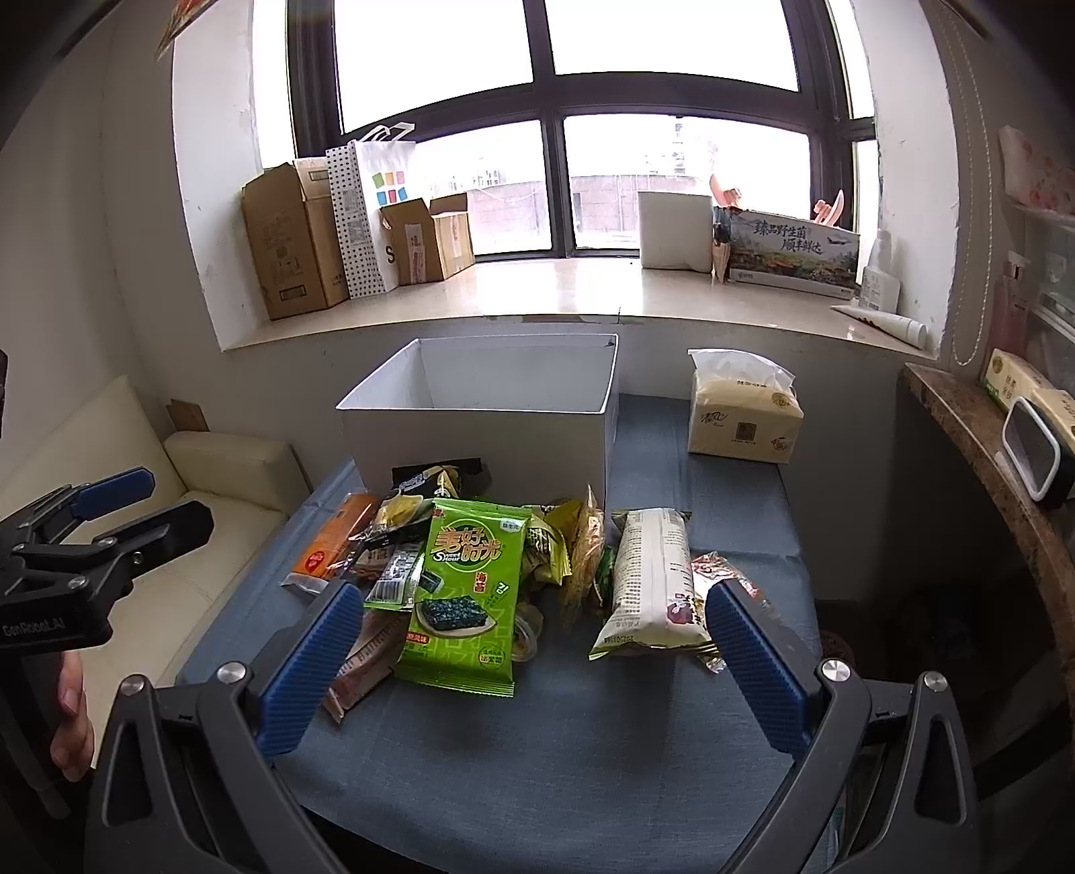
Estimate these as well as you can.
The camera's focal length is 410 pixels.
1. What does the green seaweed packet measure across (cm)? Round it.
7 cm
2. how far is the green seaweed packet at (461, 632) from the blue cloth at (643, 763) in real life
Measure in cm. Round it.
16 cm
